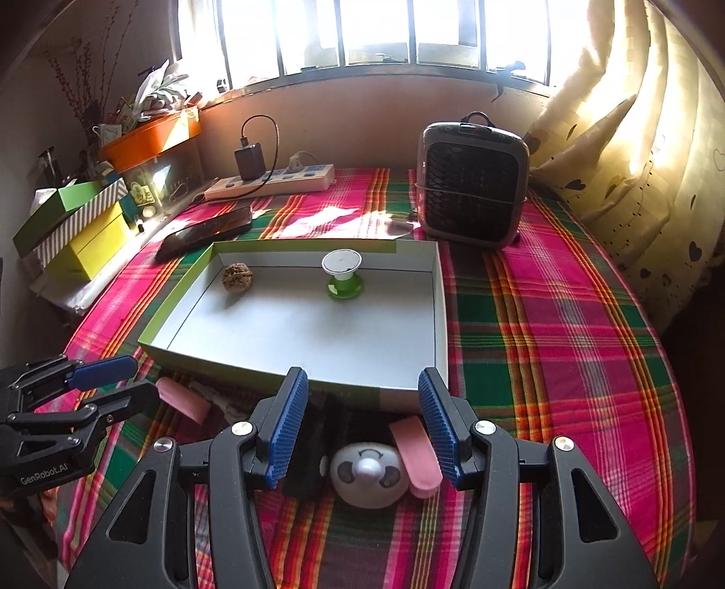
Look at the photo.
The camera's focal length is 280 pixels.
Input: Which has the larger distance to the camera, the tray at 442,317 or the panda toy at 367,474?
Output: The tray lies farther out.
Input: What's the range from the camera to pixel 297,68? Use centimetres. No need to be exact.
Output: Estimated at 43 cm.
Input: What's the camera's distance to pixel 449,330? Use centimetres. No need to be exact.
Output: It's 22 cm away.
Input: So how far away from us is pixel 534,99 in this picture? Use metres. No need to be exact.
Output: Around 0.35 m.
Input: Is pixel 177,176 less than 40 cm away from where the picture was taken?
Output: no
